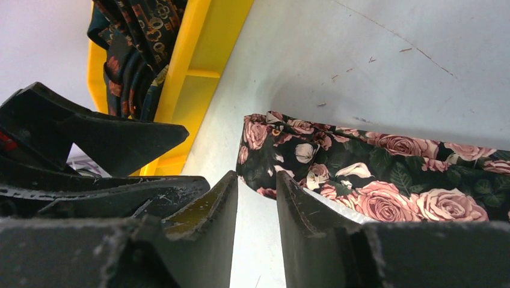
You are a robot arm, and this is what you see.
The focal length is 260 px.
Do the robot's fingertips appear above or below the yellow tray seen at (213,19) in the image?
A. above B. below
B
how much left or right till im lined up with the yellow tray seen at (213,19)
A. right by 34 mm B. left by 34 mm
B
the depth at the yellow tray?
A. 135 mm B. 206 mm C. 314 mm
B
